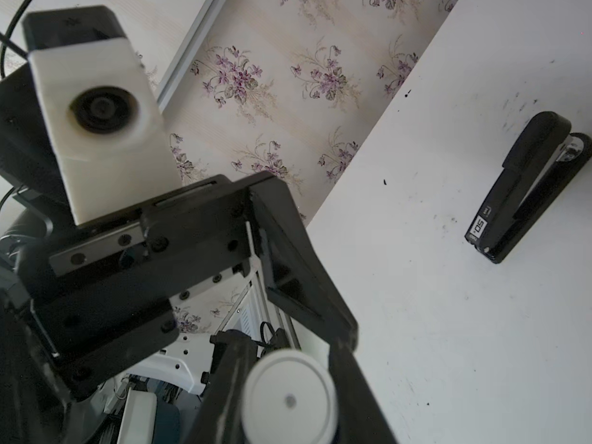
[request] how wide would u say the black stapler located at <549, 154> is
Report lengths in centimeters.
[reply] Approx. 5.7 cm
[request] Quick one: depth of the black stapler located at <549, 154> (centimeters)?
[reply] Approx. 31.8 cm
